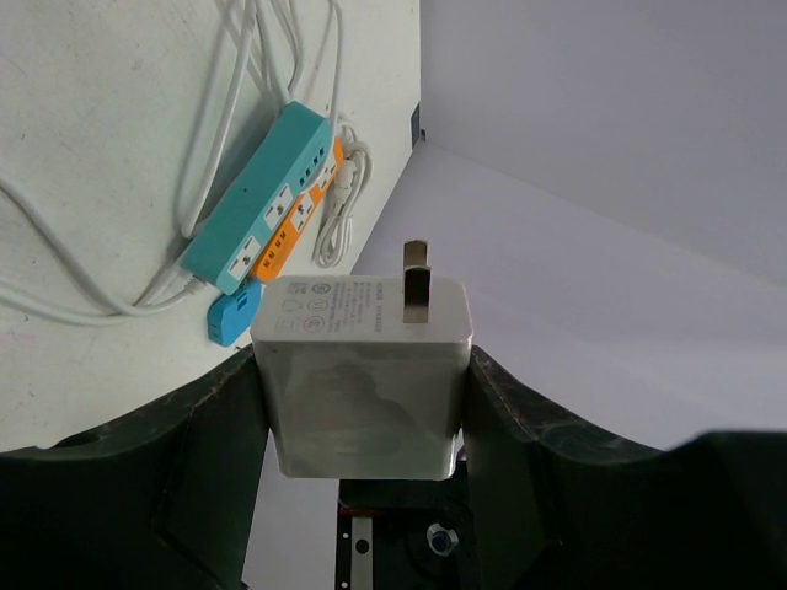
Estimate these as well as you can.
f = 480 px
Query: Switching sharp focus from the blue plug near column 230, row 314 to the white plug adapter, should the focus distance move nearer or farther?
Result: nearer
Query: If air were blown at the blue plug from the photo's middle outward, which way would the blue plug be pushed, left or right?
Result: left
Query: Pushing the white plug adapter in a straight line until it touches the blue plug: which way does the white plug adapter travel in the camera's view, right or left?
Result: left
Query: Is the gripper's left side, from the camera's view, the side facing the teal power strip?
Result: yes
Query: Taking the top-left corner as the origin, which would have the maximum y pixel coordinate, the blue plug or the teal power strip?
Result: the blue plug
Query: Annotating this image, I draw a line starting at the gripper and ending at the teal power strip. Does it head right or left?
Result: left
